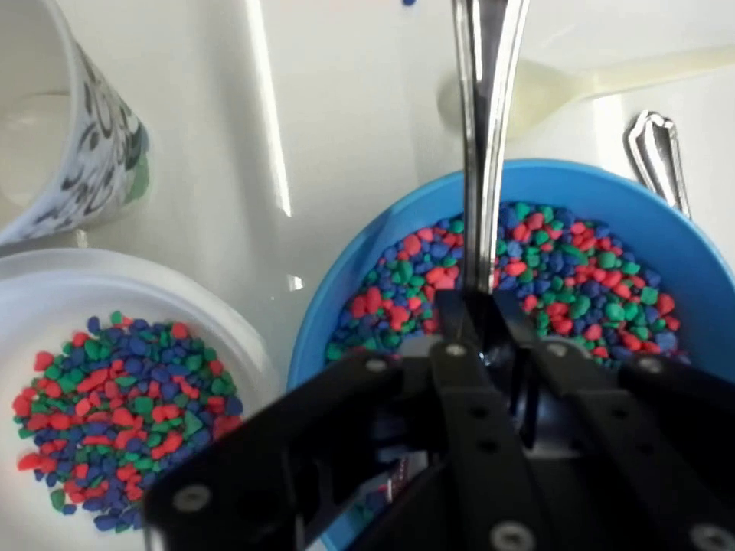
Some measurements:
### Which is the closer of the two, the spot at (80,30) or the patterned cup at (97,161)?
I'd say the patterned cup at (97,161).

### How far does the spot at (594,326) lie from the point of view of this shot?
The spot at (594,326) sits about 0.227 m away.

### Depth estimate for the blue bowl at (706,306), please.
I'd say 0.216 m.

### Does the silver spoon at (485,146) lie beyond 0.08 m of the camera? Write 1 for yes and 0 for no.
1

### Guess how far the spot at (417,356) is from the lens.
About 0.135 m from the camera.

